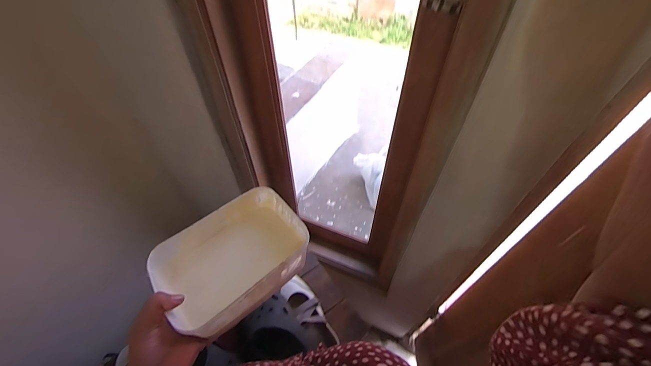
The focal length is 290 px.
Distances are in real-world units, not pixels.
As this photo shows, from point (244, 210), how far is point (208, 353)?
30.7cm

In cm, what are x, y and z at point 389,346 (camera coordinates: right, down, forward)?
(26.5, 67.4, 118.8)

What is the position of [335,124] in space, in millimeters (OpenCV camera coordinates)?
(59, -338, 1658)

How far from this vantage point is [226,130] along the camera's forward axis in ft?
2.162

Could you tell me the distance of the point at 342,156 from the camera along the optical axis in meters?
1.757

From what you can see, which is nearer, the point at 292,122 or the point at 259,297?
the point at 259,297

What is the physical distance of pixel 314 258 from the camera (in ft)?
2.705

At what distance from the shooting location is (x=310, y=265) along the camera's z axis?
80.9cm

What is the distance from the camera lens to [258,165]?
0.739m

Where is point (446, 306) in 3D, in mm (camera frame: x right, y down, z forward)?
(359, 368, 857)

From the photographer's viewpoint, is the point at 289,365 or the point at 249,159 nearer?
the point at 289,365

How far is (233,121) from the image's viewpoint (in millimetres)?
640

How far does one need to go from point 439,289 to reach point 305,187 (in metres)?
0.945

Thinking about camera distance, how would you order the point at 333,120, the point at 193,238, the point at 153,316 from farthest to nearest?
the point at 333,120 → the point at 193,238 → the point at 153,316

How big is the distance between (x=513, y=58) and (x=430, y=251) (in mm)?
440

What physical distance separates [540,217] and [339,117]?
1.304 metres

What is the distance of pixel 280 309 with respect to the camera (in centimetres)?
63.1

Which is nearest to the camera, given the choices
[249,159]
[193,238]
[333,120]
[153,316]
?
[153,316]

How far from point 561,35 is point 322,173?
54.21 inches

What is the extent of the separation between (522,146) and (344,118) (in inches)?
55.33

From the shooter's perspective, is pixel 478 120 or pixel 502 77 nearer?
pixel 502 77

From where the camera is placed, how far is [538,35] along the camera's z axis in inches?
11.56

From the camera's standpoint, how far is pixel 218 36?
1.684ft
